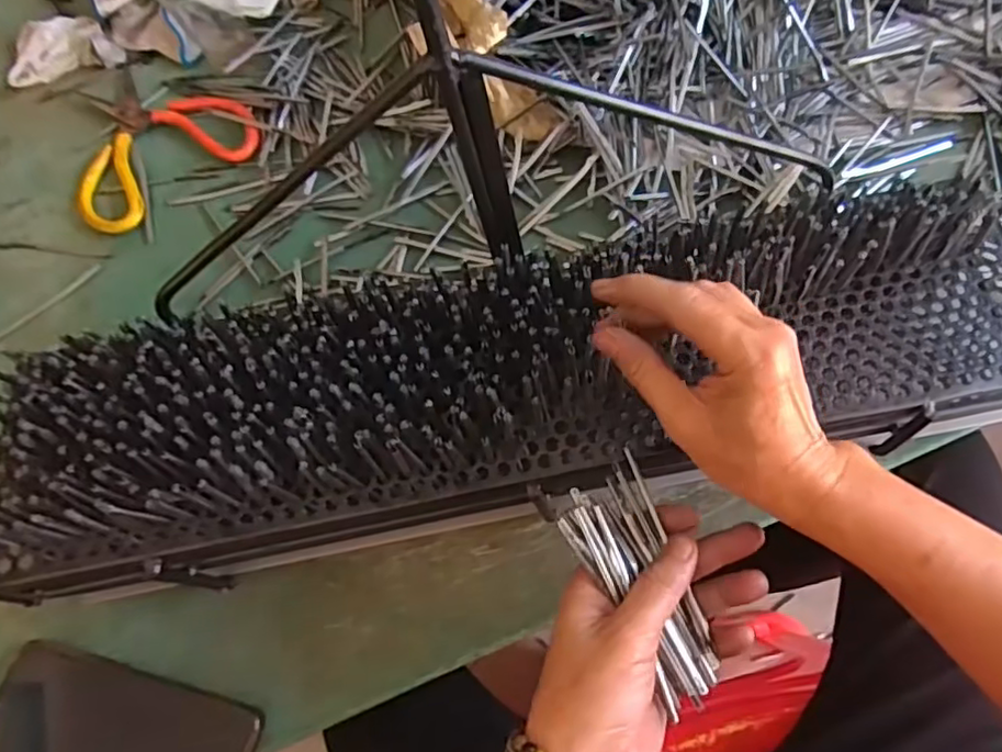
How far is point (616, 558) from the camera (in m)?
0.315
